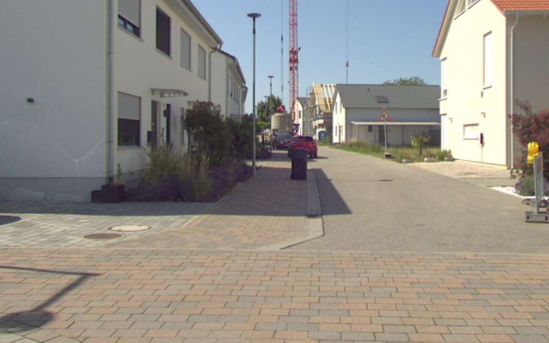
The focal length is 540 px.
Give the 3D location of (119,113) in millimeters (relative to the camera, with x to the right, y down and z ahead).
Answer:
(-3791, -1400, 13321)

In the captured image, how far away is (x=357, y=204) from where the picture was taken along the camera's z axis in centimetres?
1200

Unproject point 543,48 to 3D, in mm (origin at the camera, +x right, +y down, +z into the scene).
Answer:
(10091, -4501, 19801)

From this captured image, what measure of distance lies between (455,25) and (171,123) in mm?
15566

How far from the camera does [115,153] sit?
1285 centimetres

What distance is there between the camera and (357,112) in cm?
6513

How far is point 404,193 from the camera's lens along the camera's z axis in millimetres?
14187

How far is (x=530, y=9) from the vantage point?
19.3 m

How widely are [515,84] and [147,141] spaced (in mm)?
13594

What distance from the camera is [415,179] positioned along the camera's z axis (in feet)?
60.0

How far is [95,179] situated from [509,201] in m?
9.10

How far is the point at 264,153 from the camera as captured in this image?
3294 cm

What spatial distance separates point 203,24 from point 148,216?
40.1 feet

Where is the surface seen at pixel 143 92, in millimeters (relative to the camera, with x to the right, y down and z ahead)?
(-3638, -2143, 15034)

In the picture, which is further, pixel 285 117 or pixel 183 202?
pixel 285 117

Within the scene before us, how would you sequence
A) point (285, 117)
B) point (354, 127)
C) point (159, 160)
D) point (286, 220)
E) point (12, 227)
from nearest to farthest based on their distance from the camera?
point (12, 227), point (286, 220), point (159, 160), point (354, 127), point (285, 117)

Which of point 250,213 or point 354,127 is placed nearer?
point 250,213

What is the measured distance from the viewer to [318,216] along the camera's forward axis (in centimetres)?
1046

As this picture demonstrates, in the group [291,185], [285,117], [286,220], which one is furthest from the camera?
[285,117]

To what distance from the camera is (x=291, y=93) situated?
259 feet

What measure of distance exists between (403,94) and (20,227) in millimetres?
63239

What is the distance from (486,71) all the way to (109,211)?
1743cm

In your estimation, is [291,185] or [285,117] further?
[285,117]
